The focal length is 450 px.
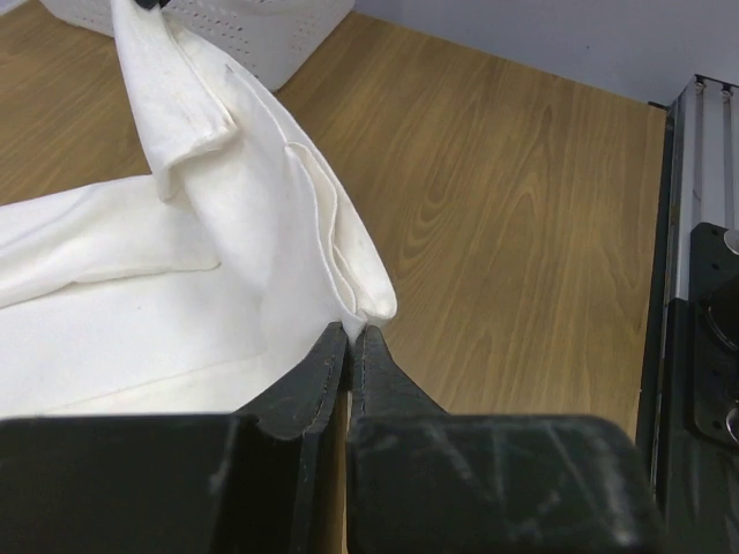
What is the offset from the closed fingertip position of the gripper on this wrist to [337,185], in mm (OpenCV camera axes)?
(-7, -51, 12)

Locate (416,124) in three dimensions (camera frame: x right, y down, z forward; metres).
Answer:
(0.043, -0.157, 0.445)

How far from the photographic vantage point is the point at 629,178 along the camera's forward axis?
0.430 metres

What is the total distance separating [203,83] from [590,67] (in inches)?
20.15

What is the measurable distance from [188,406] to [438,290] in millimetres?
191

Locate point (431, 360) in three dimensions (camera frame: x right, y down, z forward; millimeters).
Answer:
(41, 54, 314)

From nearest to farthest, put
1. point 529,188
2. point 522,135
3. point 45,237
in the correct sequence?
point 45,237, point 529,188, point 522,135

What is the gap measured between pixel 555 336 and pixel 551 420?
1.063ft

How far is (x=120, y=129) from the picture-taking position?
1.333 ft

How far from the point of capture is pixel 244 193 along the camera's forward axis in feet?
0.577

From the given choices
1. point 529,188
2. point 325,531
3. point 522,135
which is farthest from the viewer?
point 522,135

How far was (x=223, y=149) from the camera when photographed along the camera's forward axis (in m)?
0.181

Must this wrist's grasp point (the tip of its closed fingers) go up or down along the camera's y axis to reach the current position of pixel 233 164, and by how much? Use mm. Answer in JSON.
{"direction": "up", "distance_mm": 64}

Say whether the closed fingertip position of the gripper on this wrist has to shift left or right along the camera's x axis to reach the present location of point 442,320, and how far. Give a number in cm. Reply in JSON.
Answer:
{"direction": "right", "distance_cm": 5.7}

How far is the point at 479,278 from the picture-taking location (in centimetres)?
35.4

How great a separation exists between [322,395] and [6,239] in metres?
0.351

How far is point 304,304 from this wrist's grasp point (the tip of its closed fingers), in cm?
2.1

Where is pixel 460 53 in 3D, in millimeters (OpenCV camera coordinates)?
(101, -265, 516)

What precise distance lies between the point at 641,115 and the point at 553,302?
0.283 metres

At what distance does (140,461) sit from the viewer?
0.105ft

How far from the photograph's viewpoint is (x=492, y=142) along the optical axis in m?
0.440

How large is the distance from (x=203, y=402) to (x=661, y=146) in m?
0.490

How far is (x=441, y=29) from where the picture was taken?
0.554 meters

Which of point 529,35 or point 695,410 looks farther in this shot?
point 529,35

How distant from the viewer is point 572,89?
49.8 centimetres

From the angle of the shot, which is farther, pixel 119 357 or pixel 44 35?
pixel 44 35

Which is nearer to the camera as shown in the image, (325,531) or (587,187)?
(325,531)
